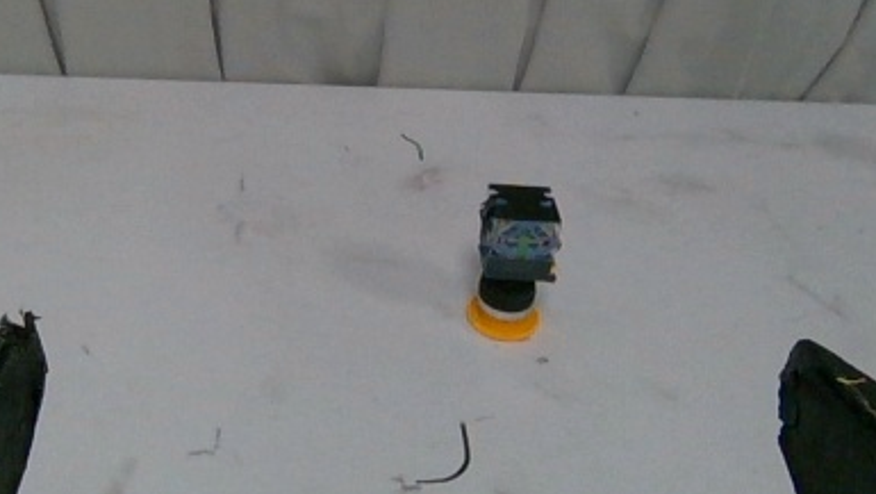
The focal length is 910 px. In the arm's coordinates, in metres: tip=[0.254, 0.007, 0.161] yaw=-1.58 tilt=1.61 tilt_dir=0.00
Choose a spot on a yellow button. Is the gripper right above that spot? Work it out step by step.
Yellow button: at (513, 262)
Going straight down, the gripper lands: below the image
Error right in the image ≈ 0.093 m
Error up in the image ≈ 0.286 m
Image right, in the arm's axes = (cos(yaw), sin(yaw)) = (cos(-1.58), sin(-1.58)) = (-0.009, -1.000)
Image up, in the arm's axes = (-sin(yaw), cos(yaw)) = (1.000, -0.009)
Move = error right * image right + error up * image up = 0.093 * (-0.009, -1.000) + 0.286 * (1.000, -0.009) = (0.285, -0.096) m
New position = tip + move = (0.254, 0.007) + (0.285, -0.096) = (0.539, -0.089) m
Length of the move = sqrt(0.285^2 + (-0.096)^2) = 0.301 m
Lined up (within 0.02 m)? 0.301 >= 0.02, so no
